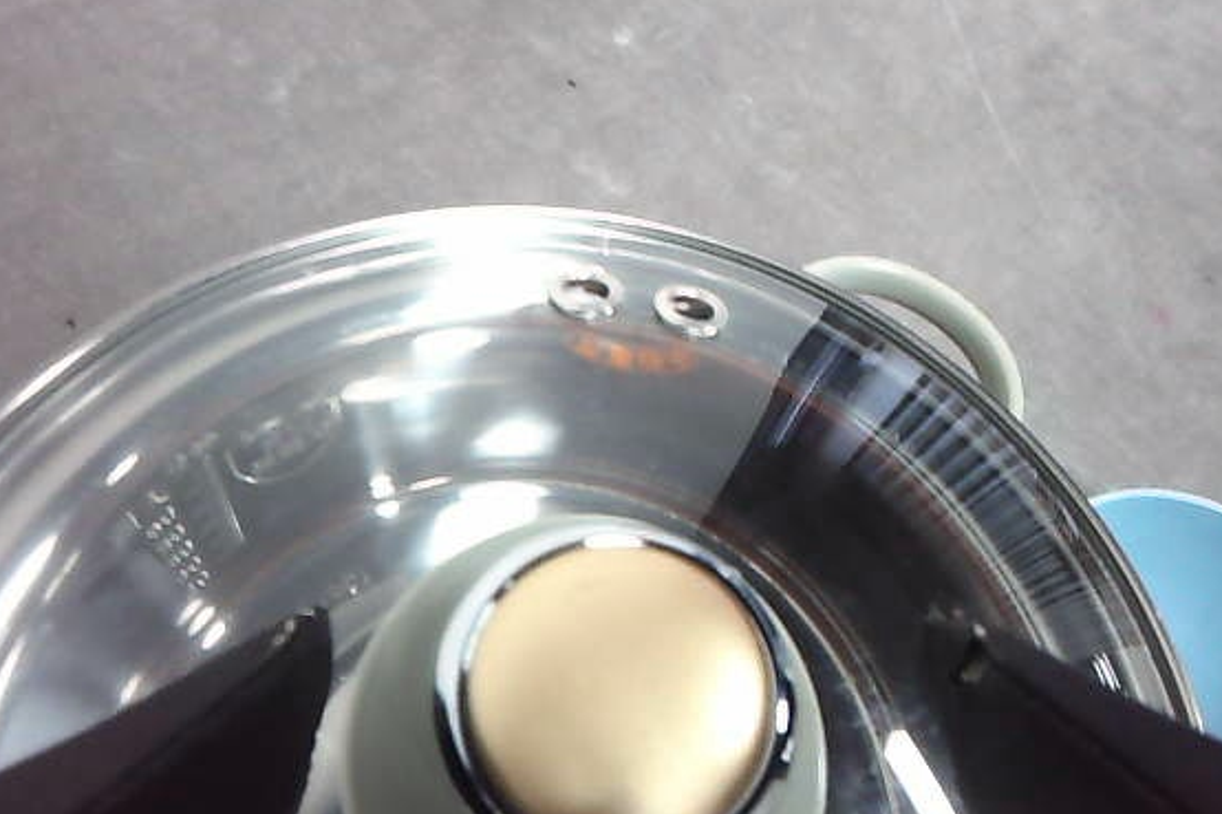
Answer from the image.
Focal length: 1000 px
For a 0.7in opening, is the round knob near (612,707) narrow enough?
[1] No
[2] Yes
[1] No
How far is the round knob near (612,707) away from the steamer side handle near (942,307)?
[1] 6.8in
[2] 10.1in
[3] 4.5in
[1] 6.8in
